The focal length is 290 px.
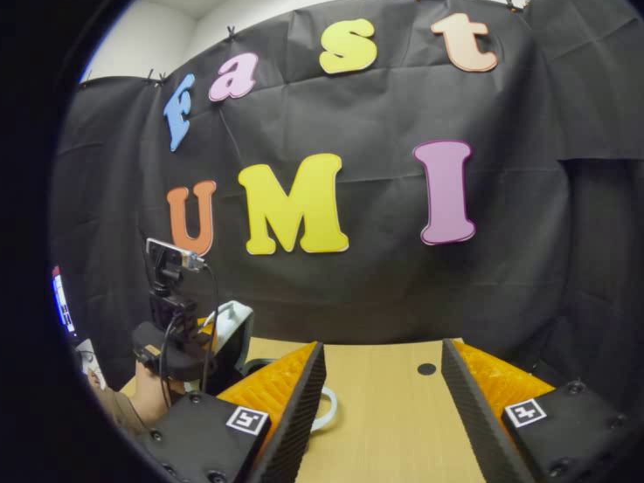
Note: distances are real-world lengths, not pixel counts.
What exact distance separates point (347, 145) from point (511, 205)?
521 millimetres

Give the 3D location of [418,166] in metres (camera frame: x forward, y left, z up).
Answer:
(0.736, -0.260, 0.240)

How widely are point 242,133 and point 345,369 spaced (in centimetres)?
92.3

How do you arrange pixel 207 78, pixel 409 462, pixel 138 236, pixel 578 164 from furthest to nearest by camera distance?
pixel 138 236, pixel 207 78, pixel 578 164, pixel 409 462

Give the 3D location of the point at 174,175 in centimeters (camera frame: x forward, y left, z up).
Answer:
(105.7, 62.6, 30.7)

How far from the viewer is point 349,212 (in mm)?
812

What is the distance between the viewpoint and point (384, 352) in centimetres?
86.0

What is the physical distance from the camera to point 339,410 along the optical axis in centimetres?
62.8

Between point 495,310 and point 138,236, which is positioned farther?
point 138,236

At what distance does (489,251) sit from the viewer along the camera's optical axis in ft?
2.427

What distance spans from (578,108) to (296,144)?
2.887 feet

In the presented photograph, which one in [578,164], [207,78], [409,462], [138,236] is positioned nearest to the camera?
[409,462]

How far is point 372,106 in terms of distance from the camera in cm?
74.5

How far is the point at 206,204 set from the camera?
3.218ft

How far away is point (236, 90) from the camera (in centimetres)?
86.0

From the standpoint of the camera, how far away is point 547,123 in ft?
2.048

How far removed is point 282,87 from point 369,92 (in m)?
0.290

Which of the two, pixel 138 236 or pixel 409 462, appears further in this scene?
pixel 138 236

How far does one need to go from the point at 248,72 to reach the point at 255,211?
580 mm

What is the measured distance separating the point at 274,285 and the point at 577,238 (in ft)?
3.370

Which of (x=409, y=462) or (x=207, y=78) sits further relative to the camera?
(x=207, y=78)

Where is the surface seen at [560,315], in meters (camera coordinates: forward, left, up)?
(0.744, -0.852, -0.307)

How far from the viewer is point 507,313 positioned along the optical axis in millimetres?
758
